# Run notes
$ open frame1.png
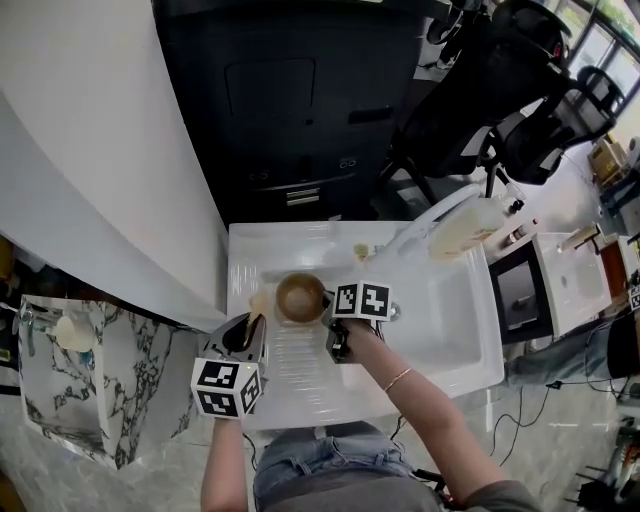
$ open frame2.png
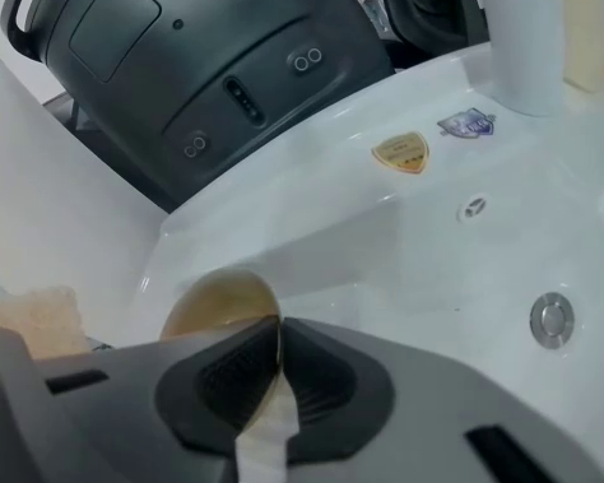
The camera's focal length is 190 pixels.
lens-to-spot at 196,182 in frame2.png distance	33.3 centimetres.
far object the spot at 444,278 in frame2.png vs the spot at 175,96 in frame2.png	The spot at 175,96 in frame2.png.
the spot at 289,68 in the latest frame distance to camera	22.2 centimetres.
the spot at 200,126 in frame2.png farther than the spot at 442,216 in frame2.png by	14.4 centimetres.
